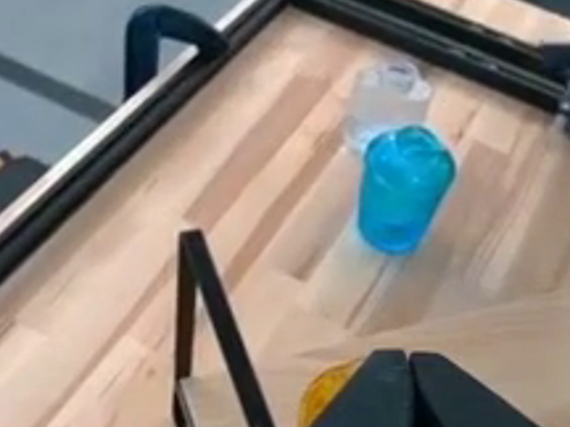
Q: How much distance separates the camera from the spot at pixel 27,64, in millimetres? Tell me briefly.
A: Roughly 2172 millimetres.
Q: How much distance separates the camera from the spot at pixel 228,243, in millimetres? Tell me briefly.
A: Roughly 676 millimetres.
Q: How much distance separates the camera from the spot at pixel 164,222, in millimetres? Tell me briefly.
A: Roughly 683 millimetres.
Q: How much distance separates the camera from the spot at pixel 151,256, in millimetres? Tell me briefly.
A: Roughly 657 millimetres.
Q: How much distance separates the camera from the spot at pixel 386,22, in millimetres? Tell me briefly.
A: Roughly 897 millimetres.
